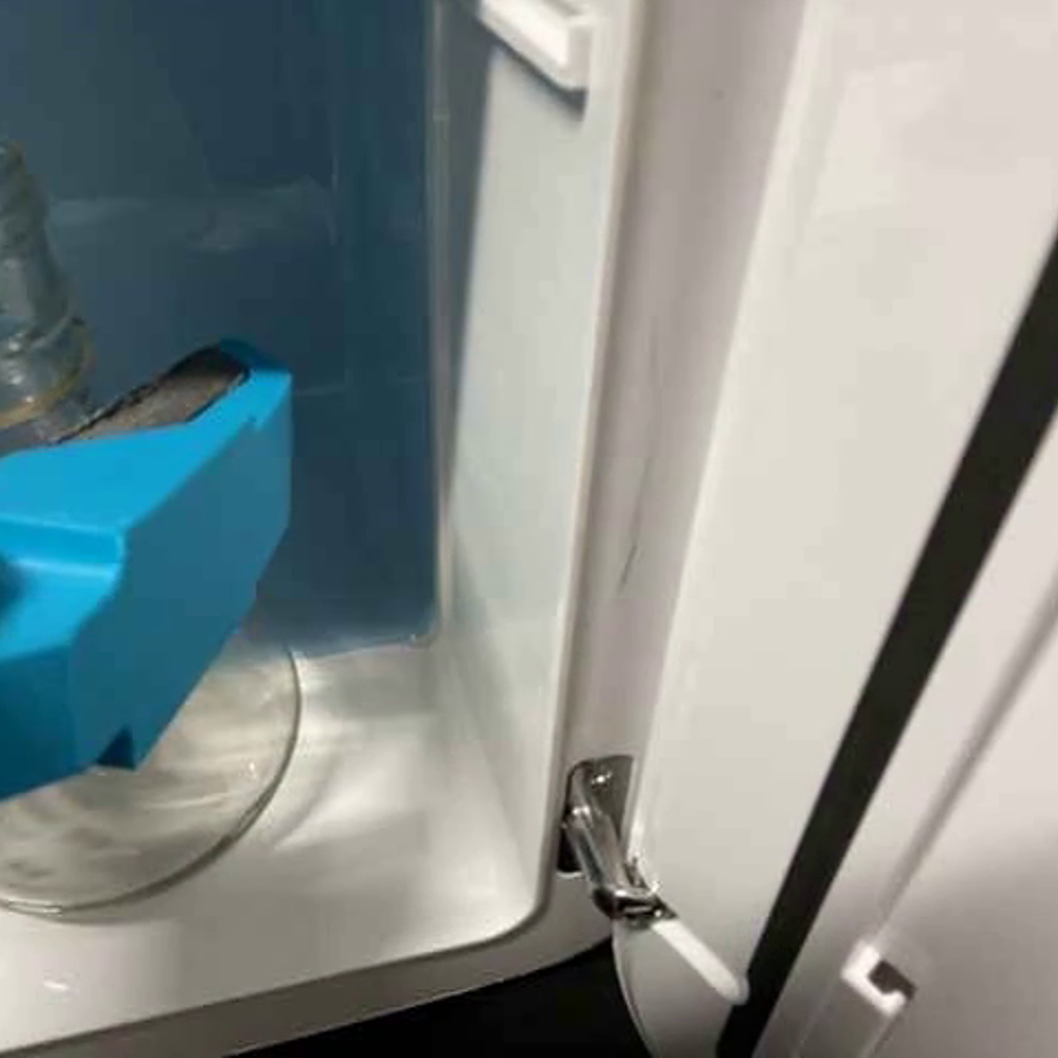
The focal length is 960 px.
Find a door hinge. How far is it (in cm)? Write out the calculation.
Position in the image: (597, 794)
Endpoints: (587, 760), (629, 923)
Span in the image = √((629 - 587)² + (923 - 760)²) = 168 px
Real span ≈ 2.8 cm
Depth = focal length × real span / span in the image = 960 × 2.8 / 168 = 16.0 cm
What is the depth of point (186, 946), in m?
0.194
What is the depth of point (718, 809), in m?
0.143
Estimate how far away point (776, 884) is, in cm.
13.8
